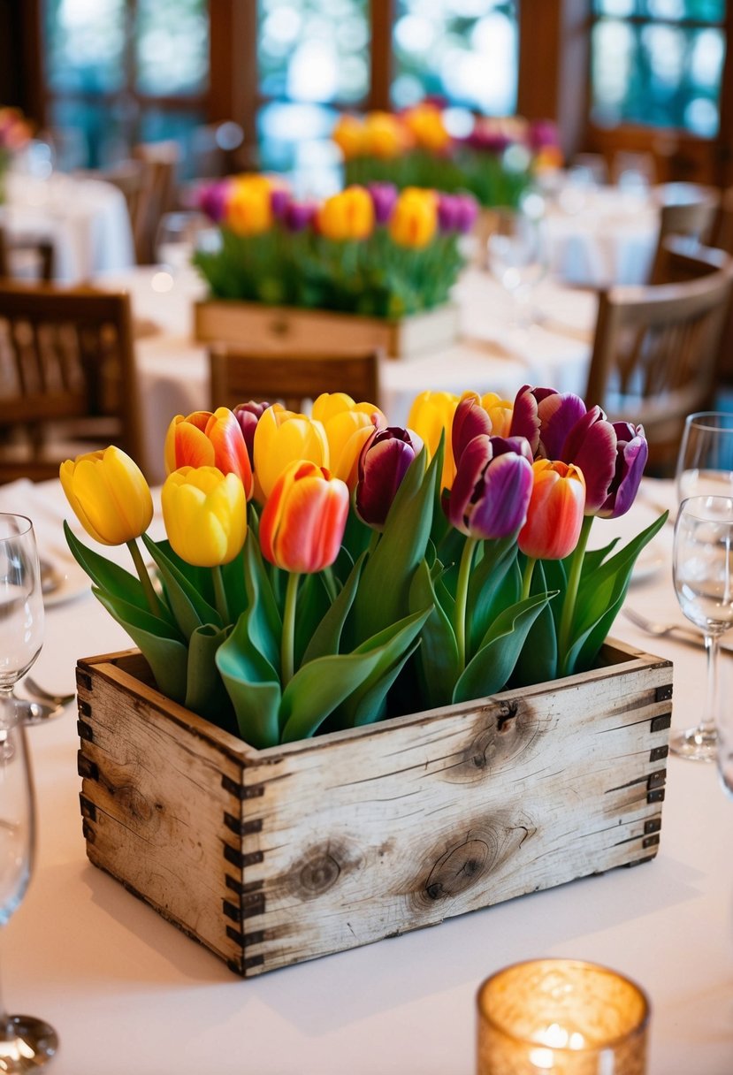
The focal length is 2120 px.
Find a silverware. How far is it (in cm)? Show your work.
Pixel: (667, 628)
Edges: (622, 613), (729, 650)
Apparent size = √((729 - 622)² + (650 - 613)²) = 113 px
Real size ≈ 8.2 cm
Distance = focal length × real size / apparent size = 2120 × 8.2 / 113 = 153.8 cm
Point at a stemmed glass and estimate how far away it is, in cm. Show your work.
Pixel: (518, 258)
Edges: (515, 212), (523, 328)
Apparent size = √((523 - 515)² + (328 - 212)²) = 116 px
Real size ≈ 16.0 cm
Distance = focal length × real size / apparent size = 2120 × 16.0 / 116 = 292.4 cm
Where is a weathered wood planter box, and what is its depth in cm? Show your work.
Pixel: (369, 806)
Edges: (85, 832), (661, 781)
Apparent size = √((661 - 85)² + (832 - 781)²) = 578 px
Real size ≈ 30.9 cm
Distance = focal length × real size / apparent size = 2120 × 30.9 / 578 = 113.3 cm
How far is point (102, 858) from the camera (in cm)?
119.6
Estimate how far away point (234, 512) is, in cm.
108.3
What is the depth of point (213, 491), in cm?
106.9
